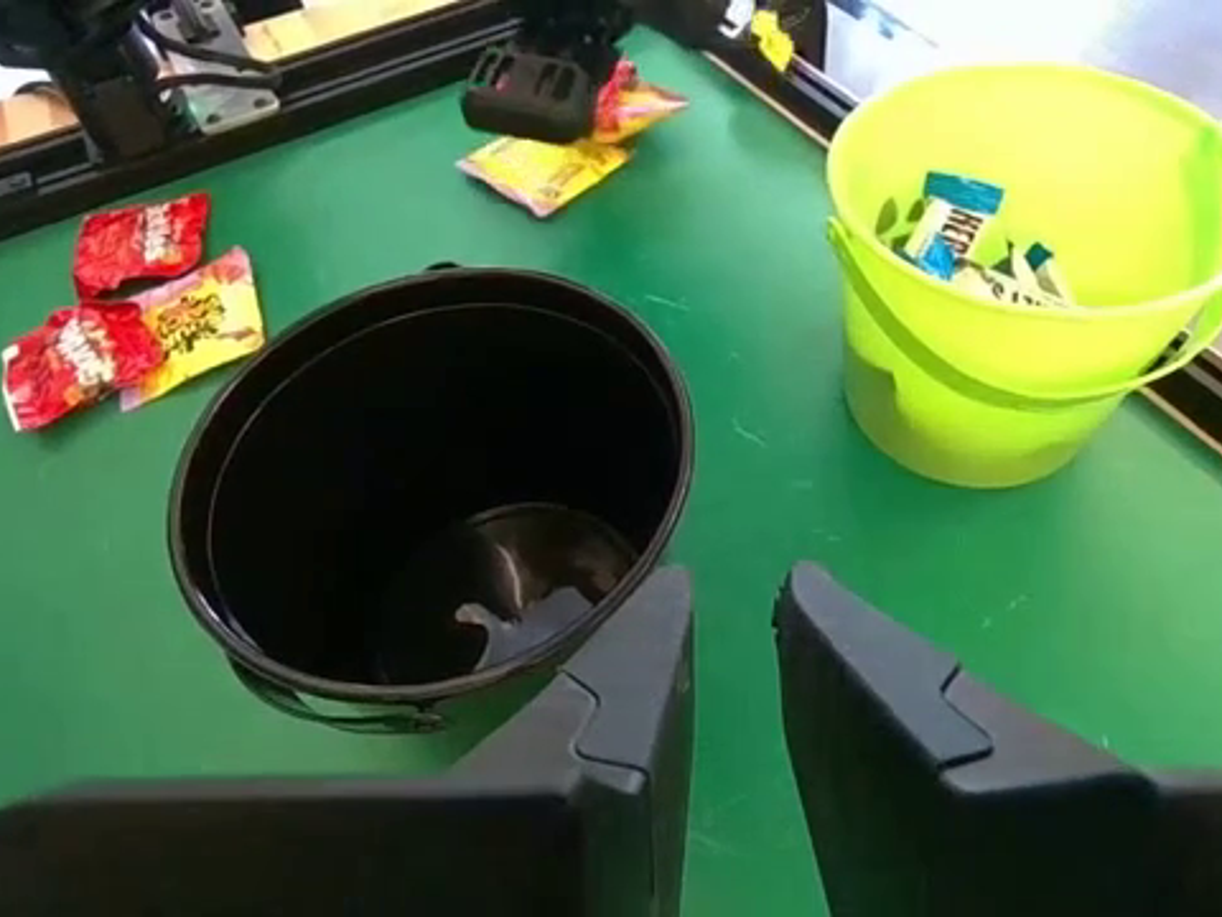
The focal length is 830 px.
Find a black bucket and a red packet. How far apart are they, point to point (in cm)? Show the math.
Black bucket: at (436, 462), depth: about 31.9 cm
Red packet: at (136, 240), depth: about 46.9 cm
Difference in the image plane: about 24.8 cm
Depth difference = 46.9 - 31.9 = 15.0 cm
Total distance = sqrt(difference in the image plane^2 + depth difference^2) = sqrt(24.8^2 + 15.0^2) = 29.0 cm
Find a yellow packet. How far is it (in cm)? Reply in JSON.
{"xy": [199, 309], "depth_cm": 42.8}
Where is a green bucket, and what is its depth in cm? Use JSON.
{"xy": [986, 380], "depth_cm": 27.7}
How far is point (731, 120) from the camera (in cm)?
52.2
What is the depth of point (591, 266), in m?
0.448
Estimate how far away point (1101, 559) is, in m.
0.326
